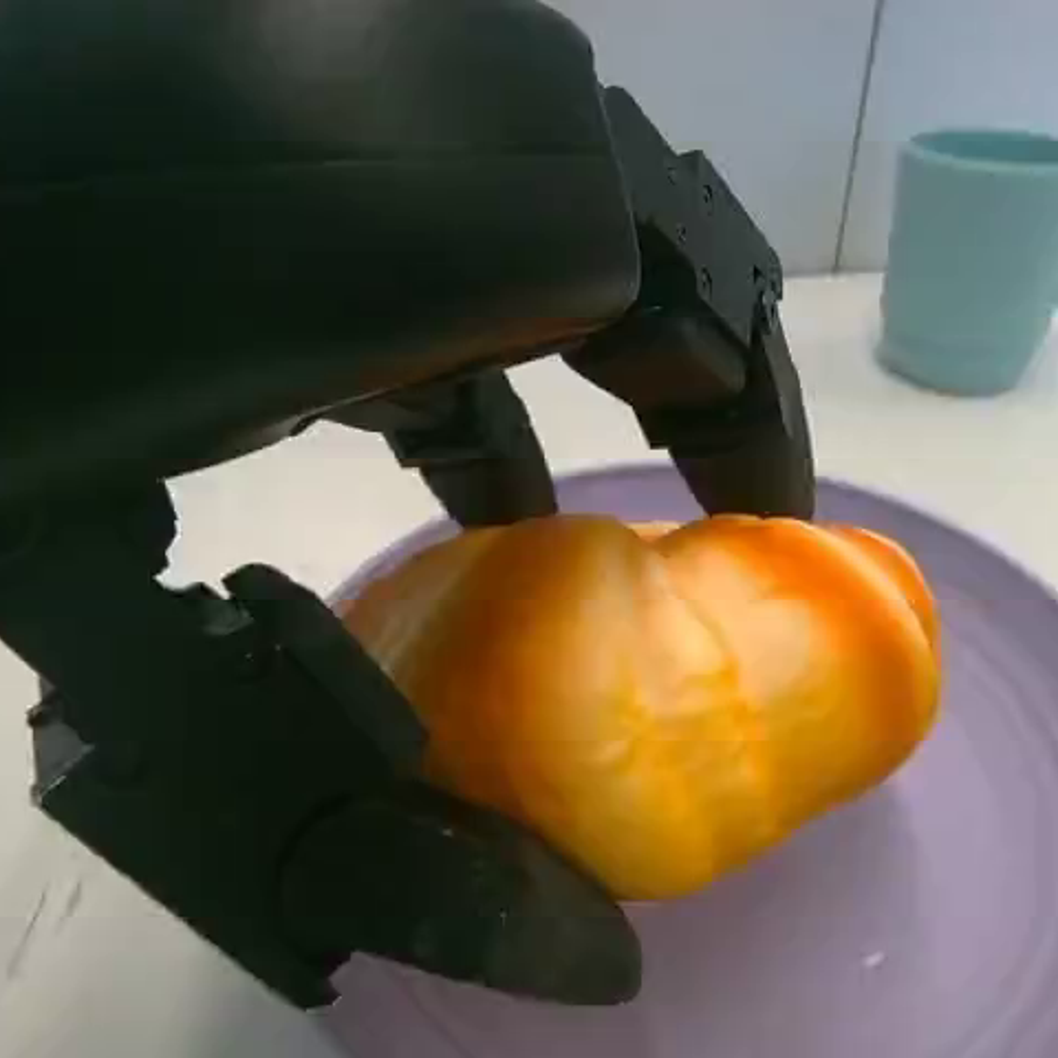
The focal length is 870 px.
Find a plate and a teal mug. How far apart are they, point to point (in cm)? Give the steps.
Plate: pixel (997, 904), depth ≈ 18.3 cm
Teal mug: pixel (1006, 214), depth ≈ 32.5 cm
Difference in the image plane ≈ 20.8 cm
Depth difference = 32.5 − 18.3 = 14.2 cm
Total distance = √(difference in the image plane² + depth difference²) = √(20.8² + 14.2²) = 25.2 cm
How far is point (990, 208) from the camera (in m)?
0.325
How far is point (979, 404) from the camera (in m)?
0.372
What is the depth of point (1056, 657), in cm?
22.1
